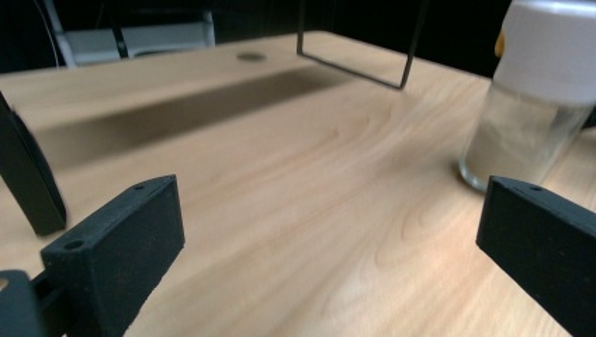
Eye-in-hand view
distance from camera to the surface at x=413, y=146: 0.300m.
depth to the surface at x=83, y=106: 0.315m.
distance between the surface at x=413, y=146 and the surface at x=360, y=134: 0.053m.
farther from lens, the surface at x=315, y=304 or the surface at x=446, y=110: The surface at x=446, y=110.
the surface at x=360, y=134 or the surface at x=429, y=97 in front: The surface at x=360, y=134.
